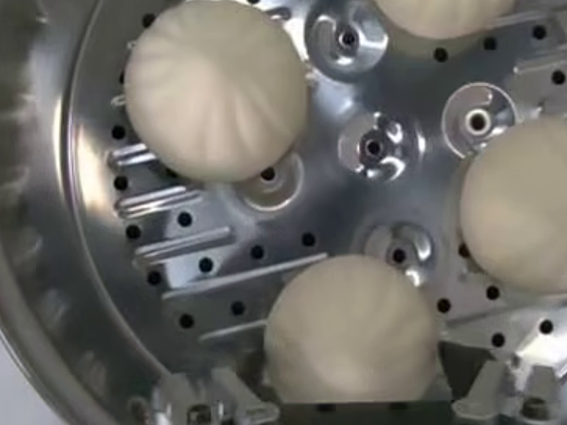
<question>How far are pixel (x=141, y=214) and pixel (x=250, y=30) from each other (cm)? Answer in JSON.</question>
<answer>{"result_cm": 9.0}</answer>
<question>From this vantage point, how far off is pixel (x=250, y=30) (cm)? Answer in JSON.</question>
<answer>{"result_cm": 20.7}</answer>
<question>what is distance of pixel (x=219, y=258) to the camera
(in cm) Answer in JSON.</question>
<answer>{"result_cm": 24.7}</answer>
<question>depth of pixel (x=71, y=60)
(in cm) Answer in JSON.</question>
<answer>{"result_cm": 22.6}</answer>
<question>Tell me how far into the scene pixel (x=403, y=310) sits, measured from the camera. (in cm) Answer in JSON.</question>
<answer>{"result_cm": 22.5}</answer>
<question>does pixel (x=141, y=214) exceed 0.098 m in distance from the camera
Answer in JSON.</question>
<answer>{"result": true}</answer>
